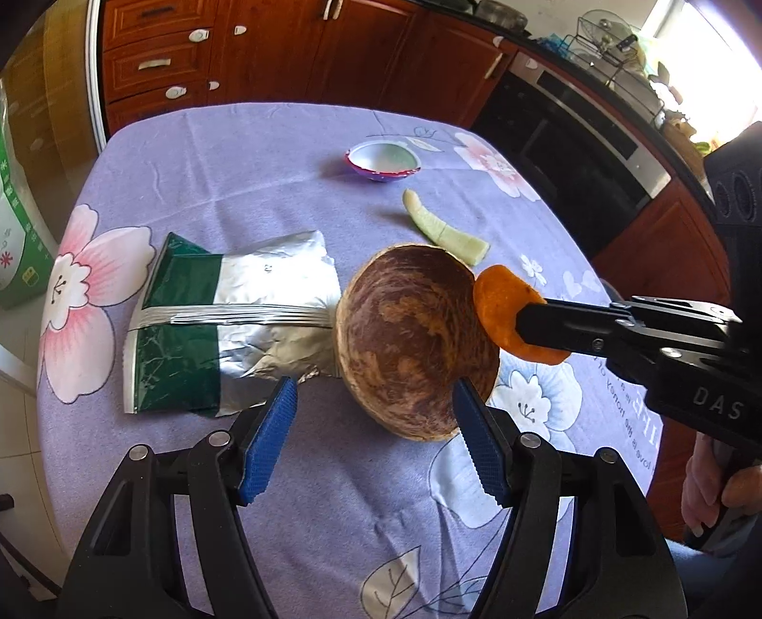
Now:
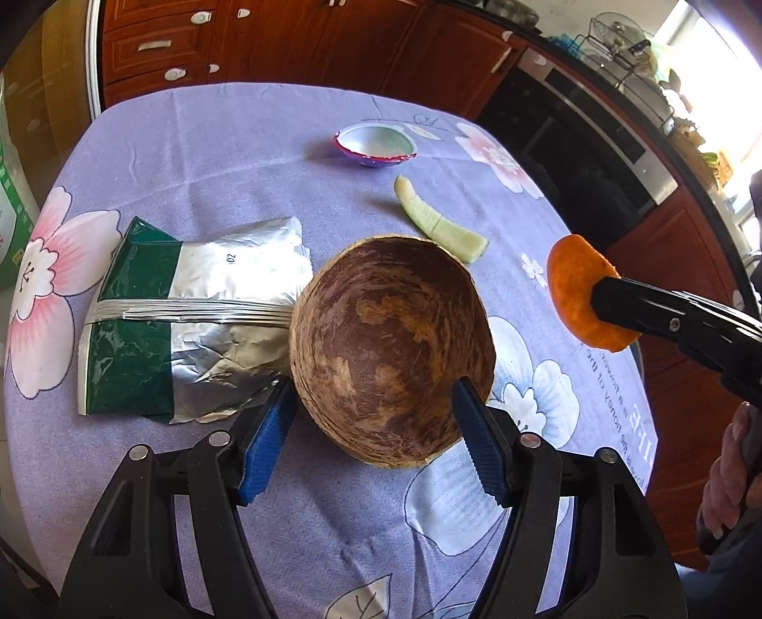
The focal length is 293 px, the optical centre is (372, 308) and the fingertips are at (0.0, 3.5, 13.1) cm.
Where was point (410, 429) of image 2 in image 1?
[433, 410]
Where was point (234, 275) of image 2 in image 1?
[272, 283]
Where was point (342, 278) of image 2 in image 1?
[368, 283]
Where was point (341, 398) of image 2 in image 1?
[373, 387]
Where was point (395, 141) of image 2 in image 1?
[400, 156]
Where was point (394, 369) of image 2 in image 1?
[413, 360]
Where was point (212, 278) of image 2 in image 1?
[252, 285]
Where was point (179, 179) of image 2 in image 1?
[205, 197]
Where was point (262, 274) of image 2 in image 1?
[296, 281]
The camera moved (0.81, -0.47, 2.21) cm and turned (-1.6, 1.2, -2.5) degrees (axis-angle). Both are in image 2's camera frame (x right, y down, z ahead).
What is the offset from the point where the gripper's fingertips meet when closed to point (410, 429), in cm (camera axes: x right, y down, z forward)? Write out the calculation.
Same point in image 1: (433, 410)
Lens distortion: small
Corrected for the turn = (433, 410) rotated by (1.6, -1.2, 2.5) degrees = (422, 403)
Shift in y = 403 − 429 = -26 px
Pixels from centre = 403 − 308 = 95 px
Depth = (focal length × move down − pixels from centre × move ahead) / shift = (293 × (-0.47) − 95 × 2.21) / (-26) = (-137.71 − 209.95) / (-26) = -347.66 / (-26) = 13.4 cm
Right of the camera ≈ 1.9 cm
Down from the camera ≈ 5.9 cm
Offset = (right, down, depth) − fingertips = (1.9, 5.9, 13.4) − (0.0, 3.5, 13.1) = (1.9, 2.4, 0.3) cm
Is that point where the fingertips would close? no
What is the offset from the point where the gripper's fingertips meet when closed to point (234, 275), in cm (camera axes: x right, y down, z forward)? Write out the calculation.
Same point in image 1: (272, 283)
Lens distortion: too large to triangulate
Depth ≈ 11.9 cm
Right of the camera ≈ -6.1 cm
Down from the camera ≈ -1.5 cm
Offset = (right, down, depth) − fingertips = (-6.1, -1.5, 11.9) − (0.0, 3.5, 13.1) = (-6.1, -5.0, -1.2) cm
Is that point where the fingertips would close? no
